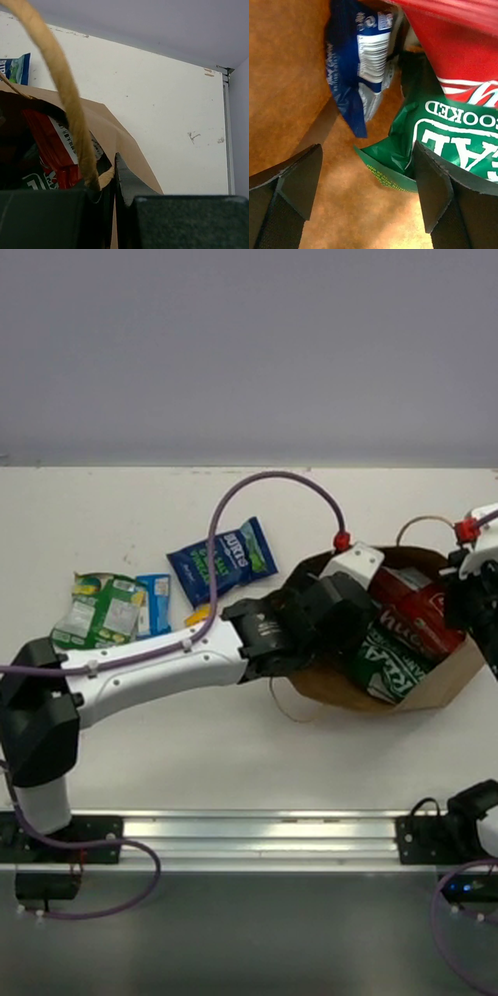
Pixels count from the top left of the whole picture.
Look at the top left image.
[INFO] depth of the spot at pixel (167, 149): 51.1 cm.
[INFO] Euclidean the spot at pixel (2, 222)–the spot at pixel (204, 62): 74.2 cm.
[INFO] viewer distance to the spot at pixel (204, 62): 68.1 cm.
[INFO] extra depth of the spot at pixel (233, 166) over the spot at pixel (2, 222): 54.2 cm.
[INFO] the spot at pixel (3, 239) to the spot at pixel (226, 92) dist: 72.5 cm.
[INFO] nearest to cam (the spot at pixel (176, 169)|the spot at pixel (226, 92)): The spot at pixel (176, 169).
[INFO] distance from camera to the spot at pixel (3, 239): 2.8 cm.
[INFO] straight-line distance the spot at pixel (167, 149) to the spot at pixel (176, 169): 5.2 cm.
